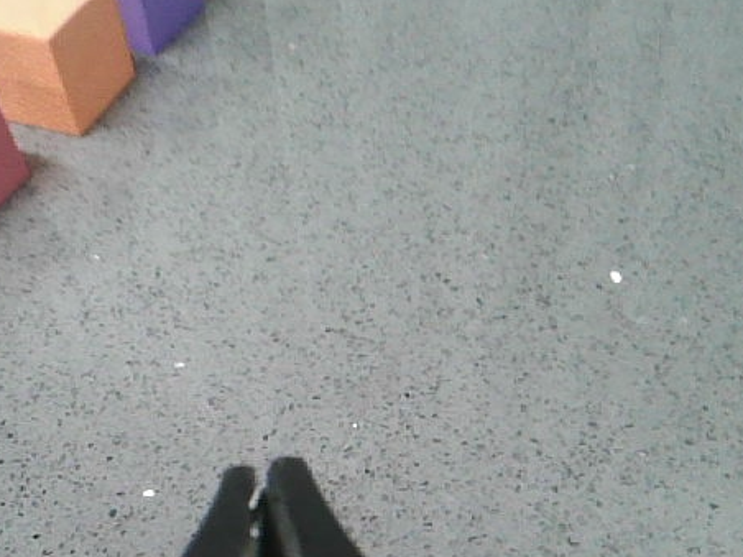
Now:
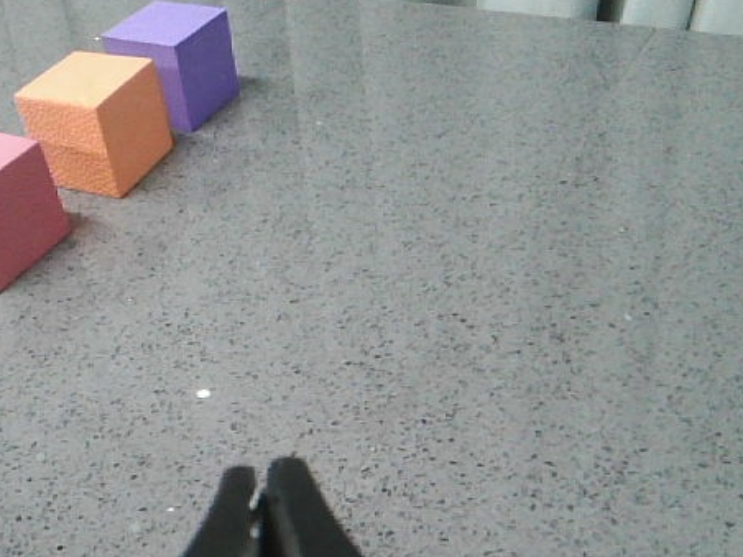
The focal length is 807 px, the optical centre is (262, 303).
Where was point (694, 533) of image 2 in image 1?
[678, 515]
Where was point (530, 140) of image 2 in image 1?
[517, 69]
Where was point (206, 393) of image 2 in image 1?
[181, 364]
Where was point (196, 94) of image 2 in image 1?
[158, 14]
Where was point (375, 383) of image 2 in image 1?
[357, 353]
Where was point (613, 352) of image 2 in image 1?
[601, 317]
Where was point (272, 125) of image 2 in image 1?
[241, 48]
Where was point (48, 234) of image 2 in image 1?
[5, 182]
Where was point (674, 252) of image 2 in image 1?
[665, 202]
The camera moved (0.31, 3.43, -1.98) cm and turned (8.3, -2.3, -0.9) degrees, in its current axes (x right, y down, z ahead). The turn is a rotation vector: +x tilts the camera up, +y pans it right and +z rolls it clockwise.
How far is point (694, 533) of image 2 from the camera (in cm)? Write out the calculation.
In image 1: (678, 515)
Lens distortion: small
With the camera's turn undone = (678, 515) rotated by (-8.3, 2.3, 0.9) degrees = (739, 660)
Disparity in y = 660 - 533 = 127 px
Pixels from centre = 660 - 303 = 357 px
Depth = (focal length * move down - pixels from centre * move ahead) / disparity = (807 * 3.43 - 357 * (-1.98)) / 127 = (2768.01 - (-706.86)) / 127 = 3474.87 / 127 = 27.4 cm
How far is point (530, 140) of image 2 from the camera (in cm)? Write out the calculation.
In image 1: (517, 69)
Lens distortion: small
With the camera's turn undone = (517, 69) rotated by (-8.3, 2.3, 0.9) degrees = (547, 193)
Disparity in y = 193 - 140 = 53 px
Pixels from centre = 193 - 303 = -110 px
Depth = (focal length * move down - pixels from centre * move ahead) / disparity = (807 * 3.43 - (-110) * (-1.98)) / 53 = (2768.01 - 217.8) / 53 = 2550.21 / 53 = 48.1 cm
